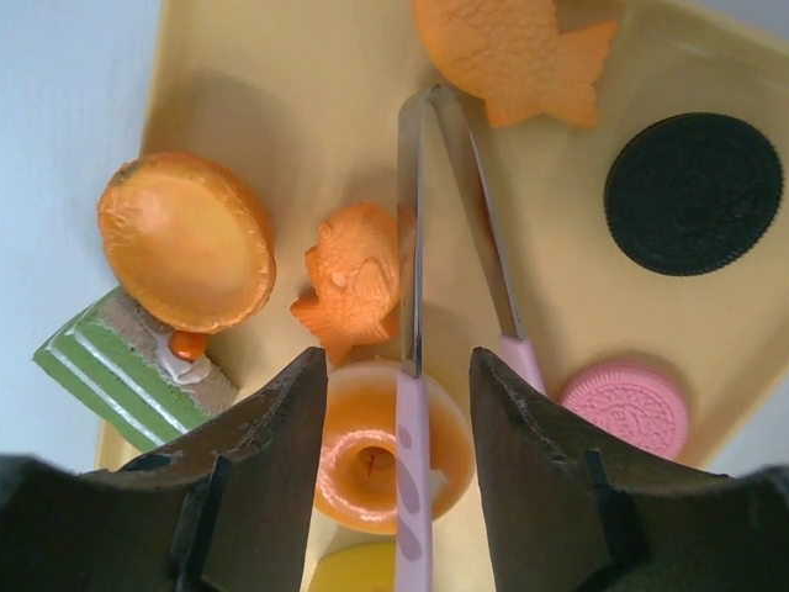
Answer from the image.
Query: Ignoring left-right and up-down, how far ahead of the fingers along the tool axis is the black round at column 694, row 181? Use a full sentence.
Result: Measured along the approach axis, the fingertips are short of the black round at column 694, row 181 by 1.5 in.
Query: How far must you still advance to be level with the pink round at column 623, row 395? Use a full sentence.
Result: Along the gripper's pointing direction, the pink round at column 623, row 395 lies ahead of the fingertips by 0.3 in.
Query: How far must the fingertips go to be at the tan board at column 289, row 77? Use a full sentence.
Result: The distance separating the tan board from the fingertips is 3.8 in.
Query: How far do the fingertips need to slide left or right to match up with the pink round at column 623, row 395? Use a full sentence.
Result: The arm's lateral step to align the jaws with the pink round at column 623, row 395 is 3.1 in right.
